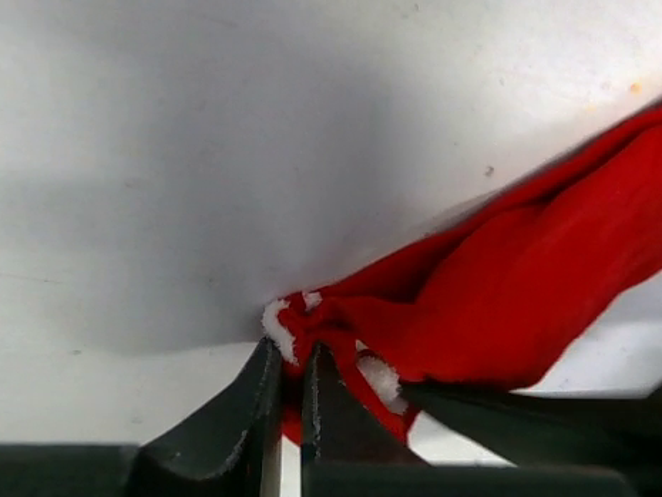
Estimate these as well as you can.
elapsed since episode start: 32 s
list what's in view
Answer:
red fabric with white fuzzy trim, black gripper fingers, white surface
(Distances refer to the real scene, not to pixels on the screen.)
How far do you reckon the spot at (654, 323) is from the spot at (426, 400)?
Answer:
15.2 cm
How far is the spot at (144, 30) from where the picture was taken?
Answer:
9.0 cm
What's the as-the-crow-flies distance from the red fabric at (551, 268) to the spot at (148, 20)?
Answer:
13.1 cm
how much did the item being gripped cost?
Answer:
can't tell from a photo
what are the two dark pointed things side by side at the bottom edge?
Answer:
They're the fingers of a gripper.
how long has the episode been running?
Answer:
It's been running for 32 s.
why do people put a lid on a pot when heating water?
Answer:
It keeps the heat in so the water boils sooner.
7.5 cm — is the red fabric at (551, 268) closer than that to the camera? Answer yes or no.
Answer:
no
